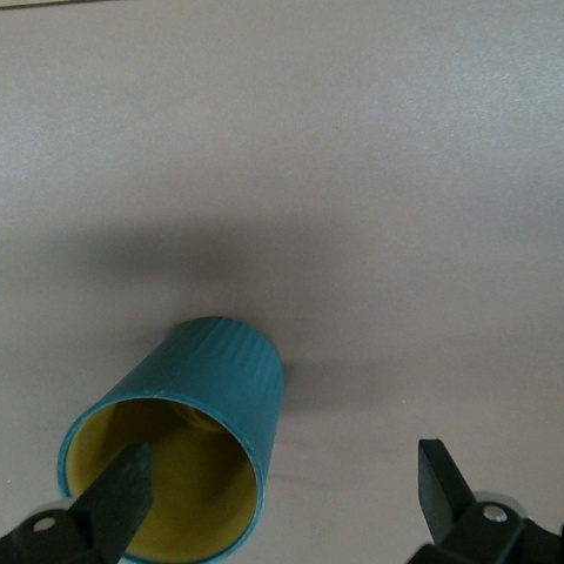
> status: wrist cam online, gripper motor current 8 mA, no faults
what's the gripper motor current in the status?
8 mA
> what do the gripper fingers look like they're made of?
black plastic or metal
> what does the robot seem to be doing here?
picking up a cup
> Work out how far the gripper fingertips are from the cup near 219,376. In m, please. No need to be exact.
0.05 metres
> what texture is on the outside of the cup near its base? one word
ridged
